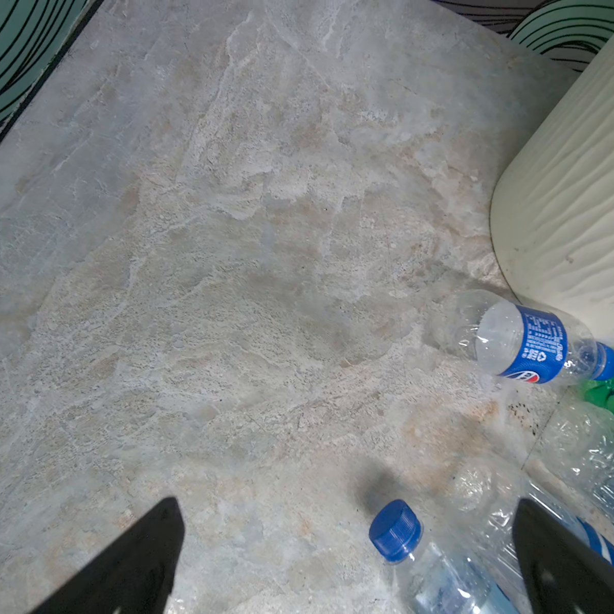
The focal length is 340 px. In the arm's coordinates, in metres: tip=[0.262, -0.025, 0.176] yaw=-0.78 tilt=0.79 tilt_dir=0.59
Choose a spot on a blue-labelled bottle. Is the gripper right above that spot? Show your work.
Blue-labelled bottle: at (530, 344)
Going straight down, the gripper lands at: (297, 462)
Gap right in the picture ~ 0.164 m
Gap up in the picture ~ 0.077 m
Picture right, in the arm's axes = (cos(yaw), sin(yaw)) = (cos(-0.78), sin(-0.78)) = (0.711, -0.703)
Picture up, in the arm's axes = (-sin(yaw), cos(yaw)) = (0.703, 0.711)
Move = gap right * picture right + gap up * picture up = 0.164 * (0.711, -0.703) + 0.077 * (0.703, 0.711) = (0.171, -0.061) m
Goal = tip + move = (0.262, -0.025) + (0.171, -0.061) = (0.433, -0.086) m
Distance to move = sqrt(0.171**2 + (-0.061)**2) = 0.182 m
Lined up (within 0.02 m)? 0.182 >= 0.02, so no
